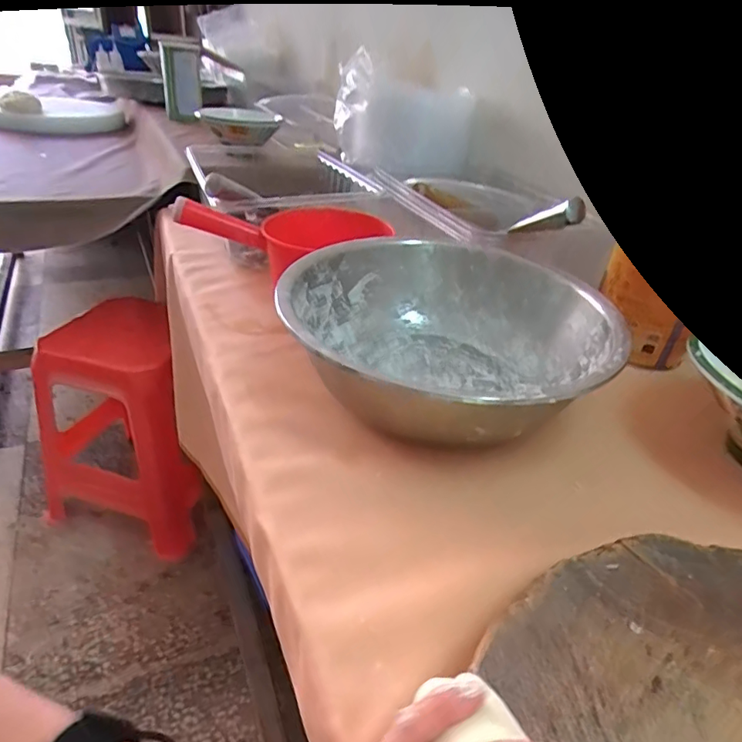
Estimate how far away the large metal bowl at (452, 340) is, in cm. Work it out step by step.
Endpoints: (275, 309), (630, 334)
Physical size ≈ 39.5 cm
Size in pixels = √((630 − 275)² + (334 − 309)²) = 356 px
Focal length ≈ 520 px
Distance = focal length × physical size ÷ size in pixels = 520 × 39.5 ÷ 356 = 57.7 cm
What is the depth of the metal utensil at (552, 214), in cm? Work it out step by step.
Endpoints: (508, 233), (585, 205)
Physical size ≈ 10.2 cm
Size in pixels = √((585 − 508)² + (233 − 205)²) = 82 px
Distance = focal length × physical size ÷ size in pixels = 520 × 10.2 ÷ 82 = 64.7 cm
